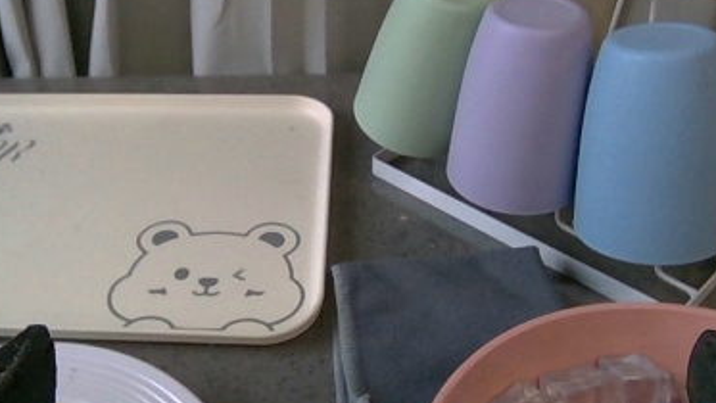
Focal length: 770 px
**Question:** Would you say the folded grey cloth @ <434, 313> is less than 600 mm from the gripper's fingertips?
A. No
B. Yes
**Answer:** B.

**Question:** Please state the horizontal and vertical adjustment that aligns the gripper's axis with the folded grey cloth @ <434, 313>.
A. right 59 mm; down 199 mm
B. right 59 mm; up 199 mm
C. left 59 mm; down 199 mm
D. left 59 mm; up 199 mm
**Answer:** A.

